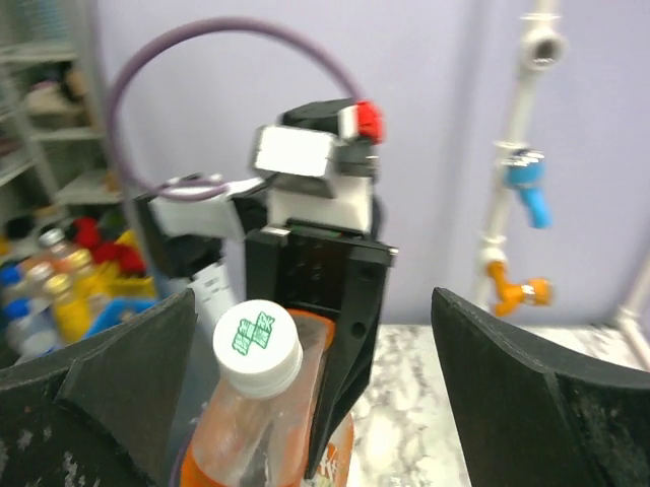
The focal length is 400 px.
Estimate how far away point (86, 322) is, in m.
0.772
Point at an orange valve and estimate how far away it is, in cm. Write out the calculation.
Pixel: (535, 293)
Edge pixels: (496, 289), (545, 280)
Size in the image = sqrt((545 - 496)^2 + (289 - 280)^2) = 50 px
Physical size ≈ 6.6 cm
Depth = focal length * physical size / size in the image = 400 * 6.6 / 50 = 52.8 cm
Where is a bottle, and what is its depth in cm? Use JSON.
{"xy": [71, 309], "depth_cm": 74.6}
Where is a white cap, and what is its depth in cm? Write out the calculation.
Pixel: (256, 344)
Edge pixels: (243, 301), (272, 396)
Size in the image = sqrt((272 - 243)^2 + (396 - 301)^2) = 99 px
Physical size ≈ 3.4 cm
Depth = focal length * physical size / size in the image = 400 * 3.4 / 99 = 13.7 cm
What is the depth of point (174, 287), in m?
0.774
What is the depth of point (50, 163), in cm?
233.5
